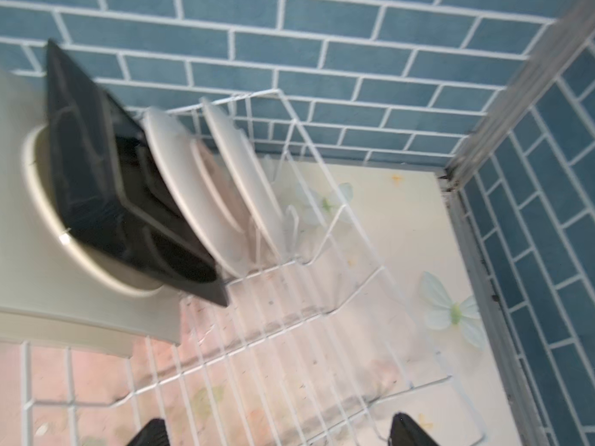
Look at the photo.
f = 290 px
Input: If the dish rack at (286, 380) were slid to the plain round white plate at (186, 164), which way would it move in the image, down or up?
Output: up
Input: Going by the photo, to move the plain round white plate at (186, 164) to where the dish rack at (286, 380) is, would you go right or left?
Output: right
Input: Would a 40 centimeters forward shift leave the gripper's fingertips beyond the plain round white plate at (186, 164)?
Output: yep
